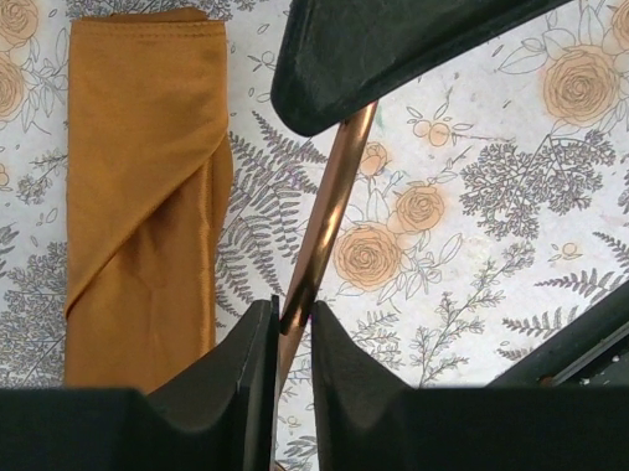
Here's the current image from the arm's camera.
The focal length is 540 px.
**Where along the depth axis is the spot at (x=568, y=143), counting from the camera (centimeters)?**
About 29.5cm

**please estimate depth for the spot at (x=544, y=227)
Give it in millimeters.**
About 308mm

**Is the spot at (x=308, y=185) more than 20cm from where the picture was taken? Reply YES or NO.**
YES

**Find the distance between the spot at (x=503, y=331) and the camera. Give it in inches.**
About 12.8in

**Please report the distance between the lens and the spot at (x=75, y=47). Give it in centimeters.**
About 26.6cm

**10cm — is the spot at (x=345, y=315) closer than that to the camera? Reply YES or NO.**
NO

